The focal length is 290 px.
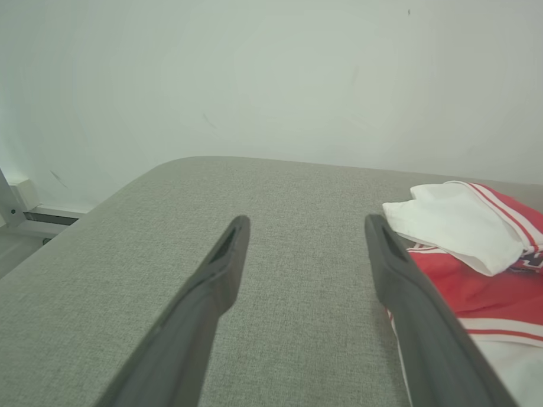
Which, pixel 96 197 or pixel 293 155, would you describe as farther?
pixel 96 197

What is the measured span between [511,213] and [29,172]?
3.540 ft

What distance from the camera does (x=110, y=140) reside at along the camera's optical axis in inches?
29.54

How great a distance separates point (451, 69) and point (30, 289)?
703mm

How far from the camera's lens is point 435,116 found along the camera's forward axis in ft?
1.853

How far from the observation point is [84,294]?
25.6cm

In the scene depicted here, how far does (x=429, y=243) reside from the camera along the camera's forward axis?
0.250 metres

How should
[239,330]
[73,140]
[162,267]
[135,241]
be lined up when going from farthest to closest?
[73,140] → [135,241] → [162,267] → [239,330]

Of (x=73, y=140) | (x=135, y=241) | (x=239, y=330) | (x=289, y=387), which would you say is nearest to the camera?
(x=289, y=387)

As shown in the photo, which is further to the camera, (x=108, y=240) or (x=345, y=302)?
(x=108, y=240)

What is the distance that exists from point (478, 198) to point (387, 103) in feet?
1.232

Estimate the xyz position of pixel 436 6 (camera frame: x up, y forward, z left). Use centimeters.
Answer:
(35.5, 48.6, -29.5)

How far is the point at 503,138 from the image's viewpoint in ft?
1.811

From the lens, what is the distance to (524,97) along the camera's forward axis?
1.678 ft

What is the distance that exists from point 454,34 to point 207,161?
505mm

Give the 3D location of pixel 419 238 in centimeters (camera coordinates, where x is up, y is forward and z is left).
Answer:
(-3.3, 25.9, -14.1)

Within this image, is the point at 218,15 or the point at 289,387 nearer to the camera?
the point at 289,387

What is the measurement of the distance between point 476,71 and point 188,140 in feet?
2.052

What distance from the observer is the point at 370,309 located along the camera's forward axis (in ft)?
0.725

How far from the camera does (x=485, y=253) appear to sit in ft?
0.720

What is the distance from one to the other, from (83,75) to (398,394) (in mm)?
830

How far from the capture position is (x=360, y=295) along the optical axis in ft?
0.763

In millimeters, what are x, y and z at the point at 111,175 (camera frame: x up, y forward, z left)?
(72, 797, 416)
